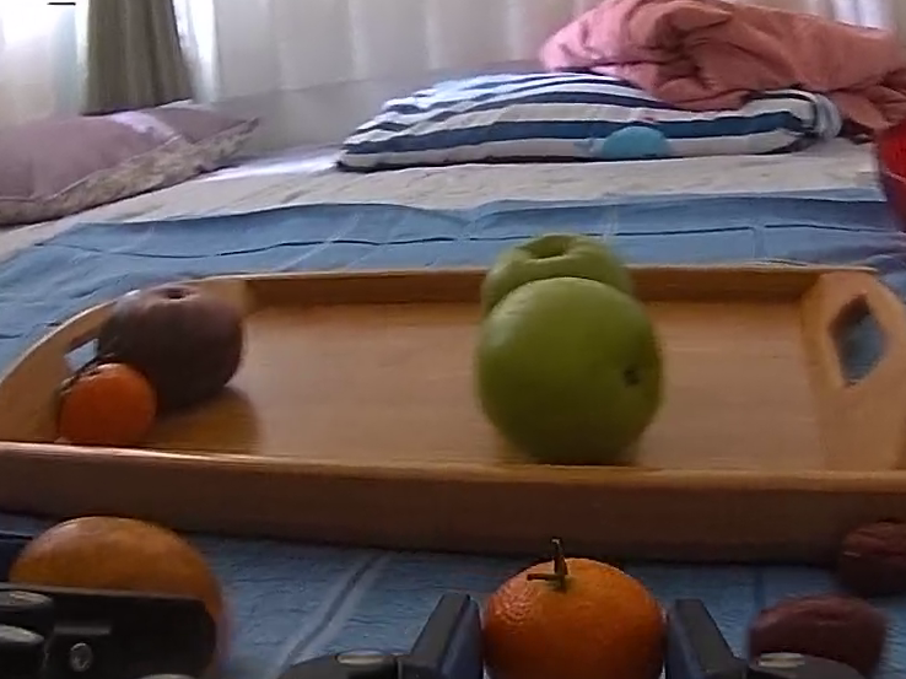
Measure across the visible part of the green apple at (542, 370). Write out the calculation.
Physical size ~ 5.6 cm
Endpoints: (476, 370), (661, 370)
Size in pixels = 661 - 476 = 185 px
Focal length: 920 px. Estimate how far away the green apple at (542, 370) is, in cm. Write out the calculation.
Depth = focal length * physical size / size in pixels = 920 * 5.6 / 185 = 27.8 cm
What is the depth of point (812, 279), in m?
0.455
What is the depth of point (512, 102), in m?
1.267
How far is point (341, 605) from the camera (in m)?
0.231
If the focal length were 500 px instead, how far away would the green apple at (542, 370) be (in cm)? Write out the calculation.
Depth = focal length * physical size / size in pixels = 500 * 5.6 / 185 = 15.1 cm
